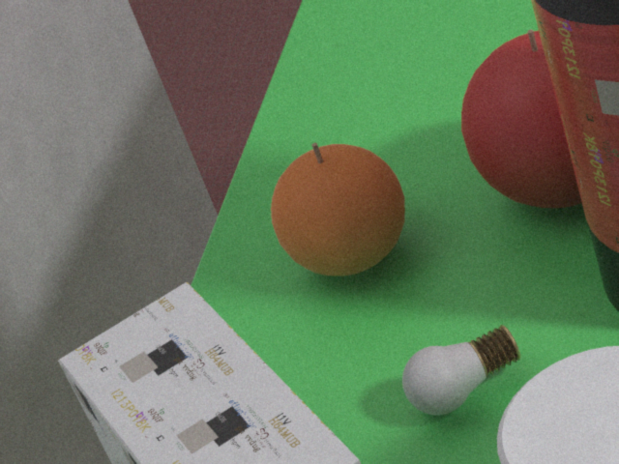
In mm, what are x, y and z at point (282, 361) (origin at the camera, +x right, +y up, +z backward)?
(-12, -57, -776)

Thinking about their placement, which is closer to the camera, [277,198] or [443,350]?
[443,350]

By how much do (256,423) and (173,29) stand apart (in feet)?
5.54

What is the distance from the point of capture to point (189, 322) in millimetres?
685

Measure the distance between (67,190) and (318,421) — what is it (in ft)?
2.13

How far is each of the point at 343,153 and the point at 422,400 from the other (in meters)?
0.14

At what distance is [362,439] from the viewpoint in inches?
28.50

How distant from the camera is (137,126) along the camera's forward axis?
135.3cm

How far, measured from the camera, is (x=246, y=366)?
654 millimetres

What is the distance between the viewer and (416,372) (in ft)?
2.32

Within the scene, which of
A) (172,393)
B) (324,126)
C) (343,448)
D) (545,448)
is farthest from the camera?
(324,126)

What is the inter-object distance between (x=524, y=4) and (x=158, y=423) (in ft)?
1.30

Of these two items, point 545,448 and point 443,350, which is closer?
point 545,448

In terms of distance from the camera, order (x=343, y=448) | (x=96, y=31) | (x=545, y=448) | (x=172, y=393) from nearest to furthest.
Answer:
(x=545, y=448), (x=343, y=448), (x=172, y=393), (x=96, y=31)

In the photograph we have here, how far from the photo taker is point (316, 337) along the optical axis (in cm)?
78.2

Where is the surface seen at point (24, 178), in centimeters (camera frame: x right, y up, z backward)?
(-19.3, 3.6, -118.2)

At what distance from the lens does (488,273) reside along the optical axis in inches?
30.76

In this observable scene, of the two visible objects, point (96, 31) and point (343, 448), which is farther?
point (96, 31)

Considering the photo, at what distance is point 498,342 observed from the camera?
2.345ft

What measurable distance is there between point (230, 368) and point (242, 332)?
0.472 feet

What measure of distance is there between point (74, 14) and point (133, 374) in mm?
644

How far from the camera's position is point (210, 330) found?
0.68 metres

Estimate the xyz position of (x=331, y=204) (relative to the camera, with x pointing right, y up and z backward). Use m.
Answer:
(0.010, 0.012, -0.771)
